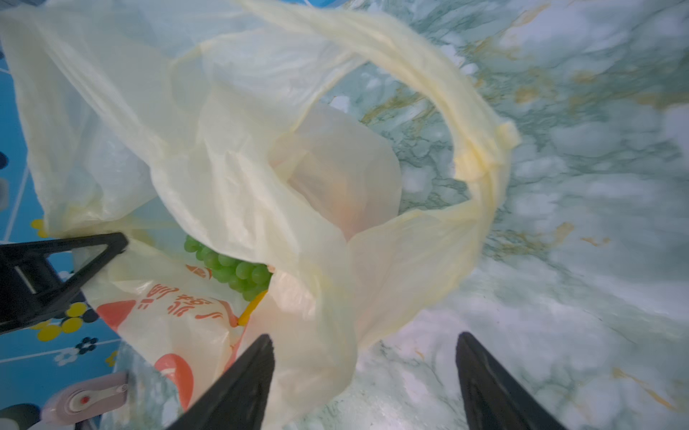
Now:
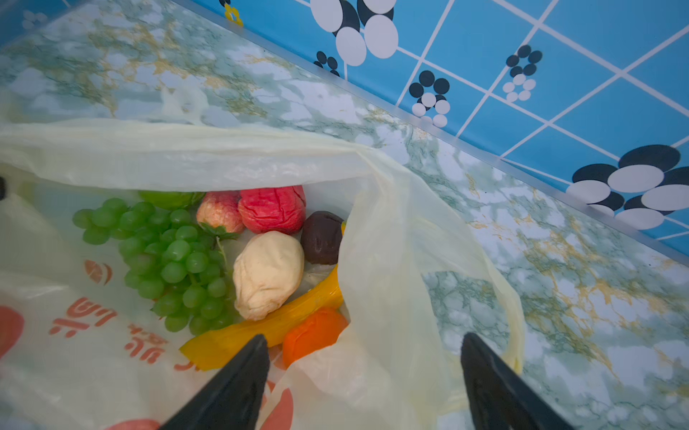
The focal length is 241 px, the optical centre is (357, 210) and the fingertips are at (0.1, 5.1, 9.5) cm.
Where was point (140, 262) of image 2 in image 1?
[208, 259]
